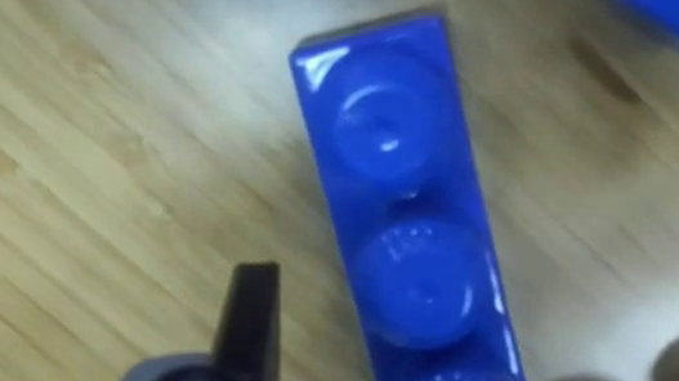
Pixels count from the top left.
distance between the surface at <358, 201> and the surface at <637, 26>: 0.07 meters
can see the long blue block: Yes
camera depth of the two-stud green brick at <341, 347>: Not visible
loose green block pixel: No loose green block visible
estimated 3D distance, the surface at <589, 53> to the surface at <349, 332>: 0.08 meters
